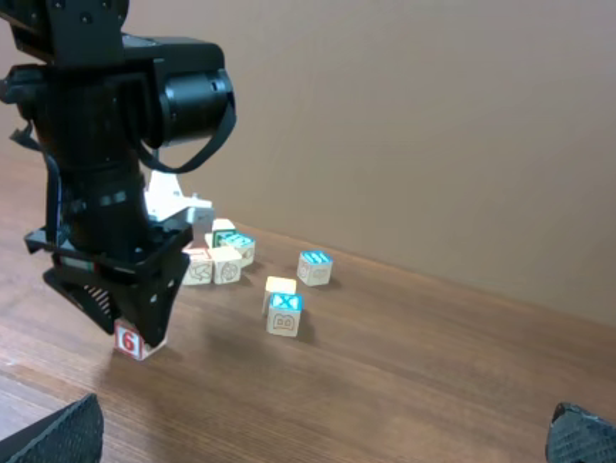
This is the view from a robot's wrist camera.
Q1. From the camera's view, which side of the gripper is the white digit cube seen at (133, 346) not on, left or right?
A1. right

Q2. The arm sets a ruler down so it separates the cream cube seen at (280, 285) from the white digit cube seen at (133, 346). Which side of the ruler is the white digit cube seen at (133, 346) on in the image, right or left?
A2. left

